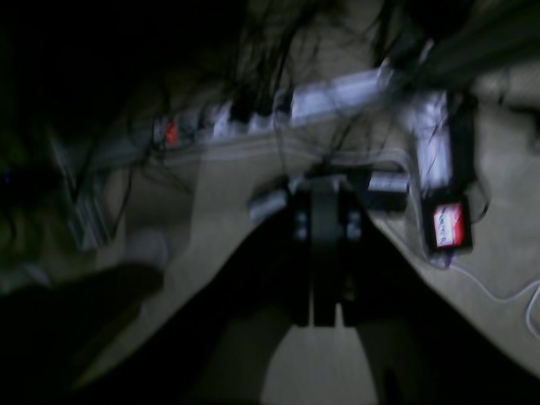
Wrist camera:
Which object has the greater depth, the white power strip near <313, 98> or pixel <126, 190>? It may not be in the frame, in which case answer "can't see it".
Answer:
pixel <126, 190>
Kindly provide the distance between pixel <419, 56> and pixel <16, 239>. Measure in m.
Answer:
roughly 0.952 m
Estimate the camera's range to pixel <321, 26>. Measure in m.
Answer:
roughly 0.681 m
